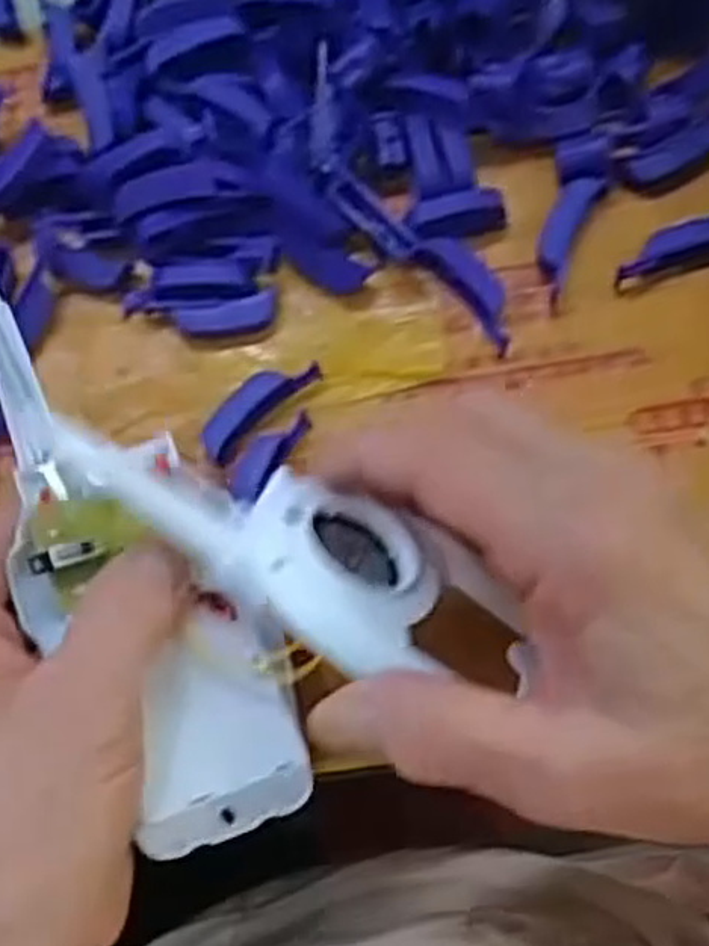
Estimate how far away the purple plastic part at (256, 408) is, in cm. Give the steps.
Endpoints: (207, 457), (315, 362)
Actual span ≈ 4.4 cm
Span in pixels = √((315 - 207)² + (457 - 362)²) = 144 px
Focal length ≈ 1080 px
Depth = focal length × actual span / span in pixels = 1080 × 4.4 / 144 = 33.0 cm
